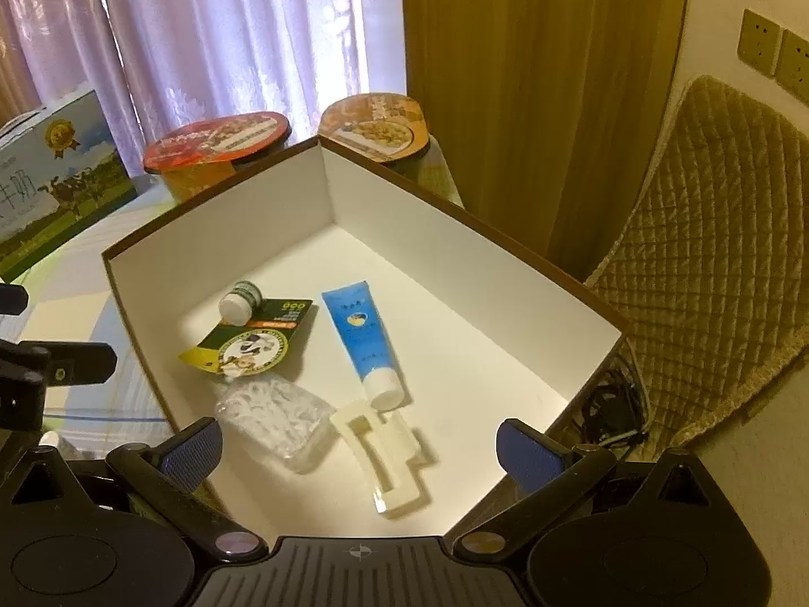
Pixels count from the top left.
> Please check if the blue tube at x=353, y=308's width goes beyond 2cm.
Yep.
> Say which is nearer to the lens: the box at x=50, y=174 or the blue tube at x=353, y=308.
Between the box at x=50, y=174 and the blue tube at x=353, y=308, the lens is nearest to the blue tube.
